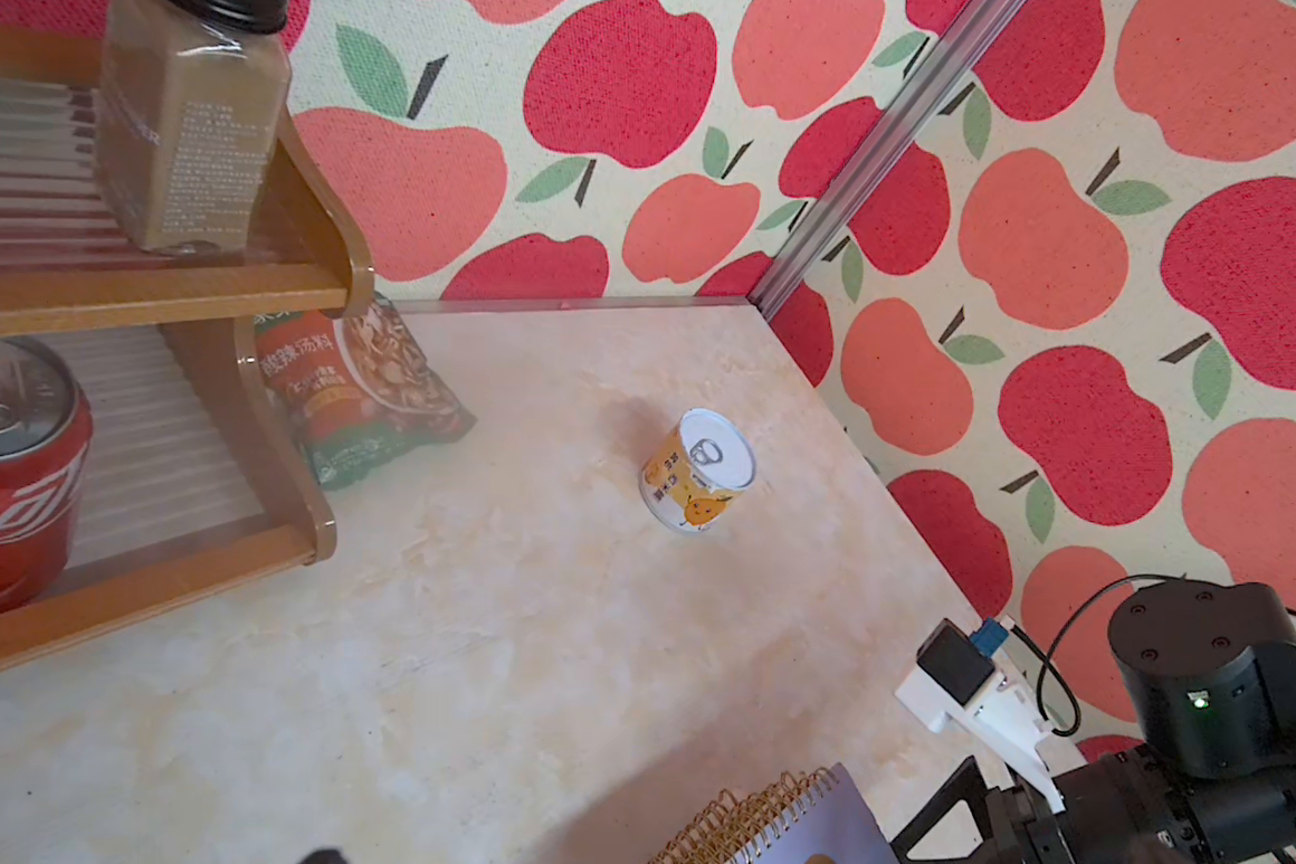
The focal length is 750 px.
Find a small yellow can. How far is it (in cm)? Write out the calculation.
Position in the image: (696, 471)
Edge pixels: (653, 512), (737, 430)
Size in pixels = √((737 - 653)² + (512 - 430)²) = 117 px
Real size ≈ 9.1 cm
Depth = focal length · real size / size in pixels = 750 · 9.1 / 117 = 58.3 cm
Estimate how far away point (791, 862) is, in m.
0.385
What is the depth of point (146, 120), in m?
0.253
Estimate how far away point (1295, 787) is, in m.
0.291
